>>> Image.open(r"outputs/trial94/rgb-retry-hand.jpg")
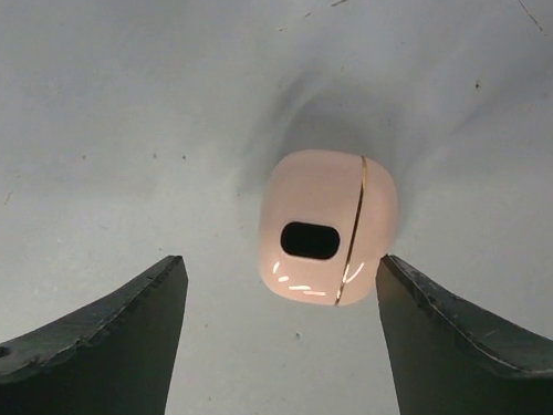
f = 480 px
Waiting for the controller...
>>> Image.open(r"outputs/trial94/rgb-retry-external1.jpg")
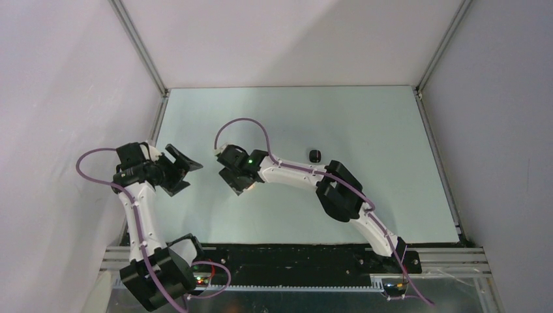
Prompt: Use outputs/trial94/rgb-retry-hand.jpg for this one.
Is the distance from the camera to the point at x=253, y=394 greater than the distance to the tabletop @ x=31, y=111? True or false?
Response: True

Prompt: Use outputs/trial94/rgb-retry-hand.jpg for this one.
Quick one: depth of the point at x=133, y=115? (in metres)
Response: 0.162m

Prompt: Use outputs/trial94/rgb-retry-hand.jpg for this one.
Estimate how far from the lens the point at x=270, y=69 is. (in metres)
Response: 0.158m

